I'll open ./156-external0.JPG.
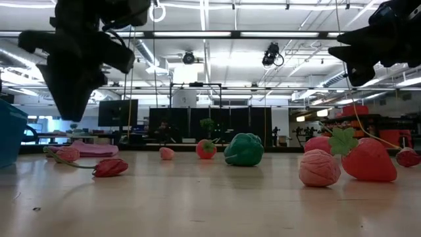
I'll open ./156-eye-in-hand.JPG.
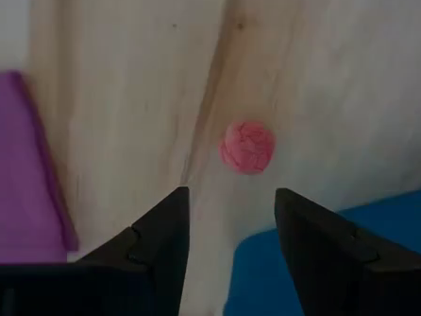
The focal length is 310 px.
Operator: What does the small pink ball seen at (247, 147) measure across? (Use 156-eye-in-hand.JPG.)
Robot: 0.028m
